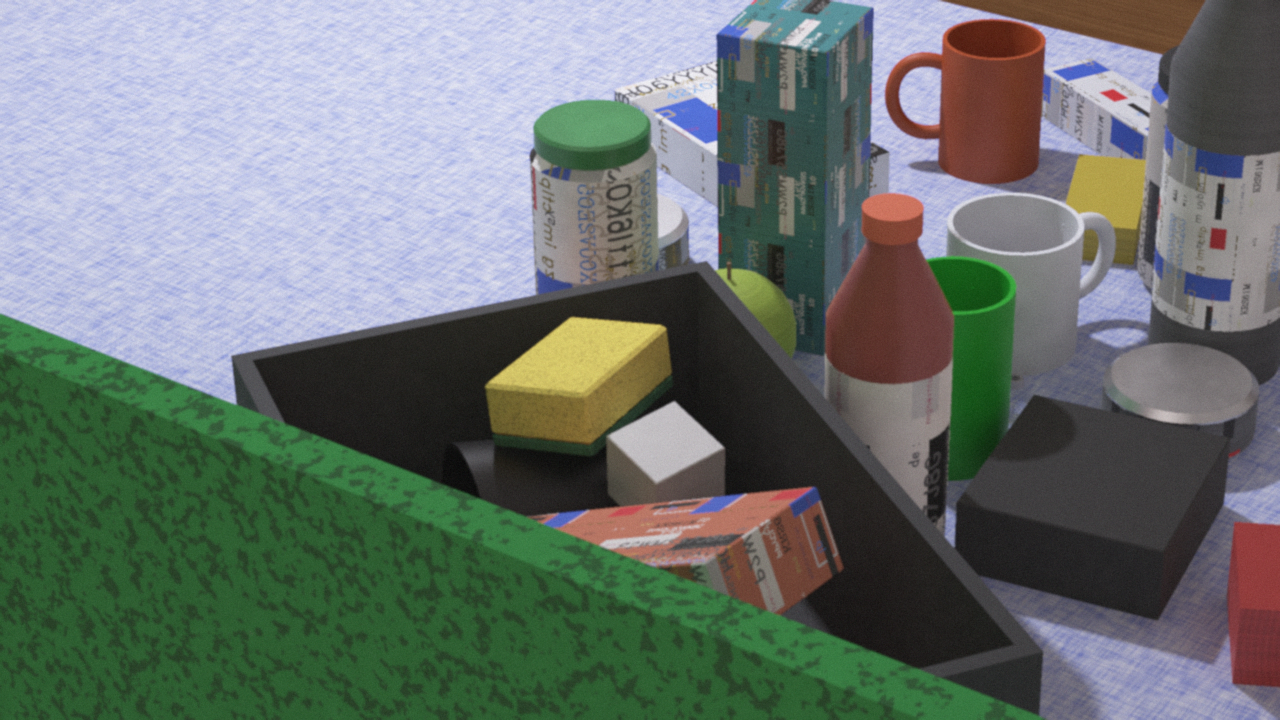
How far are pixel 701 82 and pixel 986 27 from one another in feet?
0.643

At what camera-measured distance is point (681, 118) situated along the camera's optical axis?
5.944 feet

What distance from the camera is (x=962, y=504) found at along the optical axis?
139.7 cm

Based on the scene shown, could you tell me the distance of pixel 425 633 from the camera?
0.893 meters

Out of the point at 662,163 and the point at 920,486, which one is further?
the point at 662,163

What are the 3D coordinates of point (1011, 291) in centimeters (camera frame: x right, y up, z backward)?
(19.8, 3.7, -146.1)

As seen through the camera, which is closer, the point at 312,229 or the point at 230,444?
the point at 230,444

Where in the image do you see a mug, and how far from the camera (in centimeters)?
(1037, 272), 155.5 centimeters

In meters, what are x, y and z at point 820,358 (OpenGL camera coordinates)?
(0.106, 0.001, -1.611)

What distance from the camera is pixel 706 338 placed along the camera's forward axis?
57.59 inches

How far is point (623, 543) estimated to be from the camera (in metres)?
1.231

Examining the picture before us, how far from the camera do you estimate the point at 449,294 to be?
168.8 cm

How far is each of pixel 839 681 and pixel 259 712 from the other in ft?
0.862

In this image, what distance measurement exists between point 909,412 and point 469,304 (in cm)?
40.3

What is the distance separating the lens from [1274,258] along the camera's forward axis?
1.532 meters

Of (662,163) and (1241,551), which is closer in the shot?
(1241,551)

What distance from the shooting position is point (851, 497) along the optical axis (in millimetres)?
1307

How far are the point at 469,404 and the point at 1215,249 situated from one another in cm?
42.7
